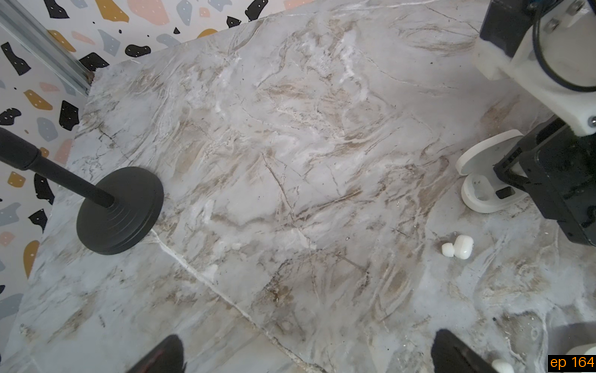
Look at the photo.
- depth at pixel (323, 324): 22.8cm.
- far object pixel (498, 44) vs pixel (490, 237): Pixel (490, 237).
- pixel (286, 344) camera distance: 22.7cm.
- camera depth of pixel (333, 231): 26.7cm.
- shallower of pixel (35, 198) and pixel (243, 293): Pixel (243, 293).
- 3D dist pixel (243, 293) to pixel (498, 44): 28.2cm.
